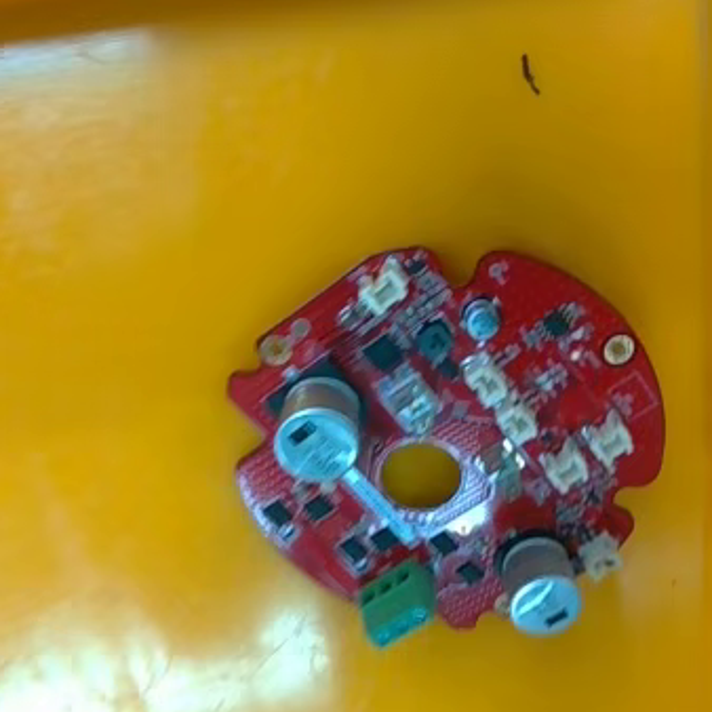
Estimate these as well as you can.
<question>Would the gripper need to open less wide for the circuit board near (538, 399) than for the silver capacitor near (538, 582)?</question>
<answer>no</answer>
<question>Which of the silver capacitor or the circuit board near (538, 399) could be photographed in full against the smaller backdrop?</question>
<answer>the silver capacitor</answer>
<question>If one sentence says the silver capacitor is not left of centre and another says the silver capacitor is not right of centre, which sentence is wrong, the second or the first?</question>
<answer>the second</answer>
<question>If I add a logo on one half, which half keeps it off the part of the bare yellow bin near (163, 81), left or right?</question>
<answer>right</answer>
